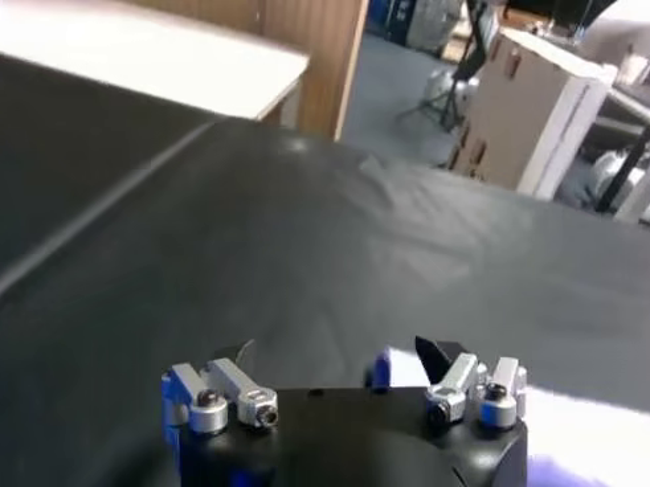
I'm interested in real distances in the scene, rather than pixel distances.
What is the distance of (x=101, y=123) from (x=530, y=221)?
56.1 cm

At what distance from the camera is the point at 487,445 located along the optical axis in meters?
0.15

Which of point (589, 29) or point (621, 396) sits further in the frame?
point (589, 29)

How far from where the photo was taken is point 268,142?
0.59 meters

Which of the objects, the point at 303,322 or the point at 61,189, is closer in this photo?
the point at 303,322

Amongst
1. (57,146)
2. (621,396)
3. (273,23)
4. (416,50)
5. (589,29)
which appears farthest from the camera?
(416,50)

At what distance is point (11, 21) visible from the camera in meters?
0.84

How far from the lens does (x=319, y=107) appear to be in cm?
114.8

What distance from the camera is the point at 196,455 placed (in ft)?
0.47

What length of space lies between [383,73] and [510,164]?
335.6 centimetres

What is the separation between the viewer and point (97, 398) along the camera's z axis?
0.26 meters

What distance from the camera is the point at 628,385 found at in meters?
0.36

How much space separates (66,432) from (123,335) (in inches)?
2.88

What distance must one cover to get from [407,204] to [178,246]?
0.28 meters

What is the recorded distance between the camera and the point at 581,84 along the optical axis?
42.57 inches

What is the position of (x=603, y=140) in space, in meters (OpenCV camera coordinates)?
(2.254, -0.832, 3.522)

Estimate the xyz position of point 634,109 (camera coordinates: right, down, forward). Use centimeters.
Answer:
(94.8, -41.1, 132.8)

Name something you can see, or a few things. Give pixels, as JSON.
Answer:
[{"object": "shirt", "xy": [618, 438]}]
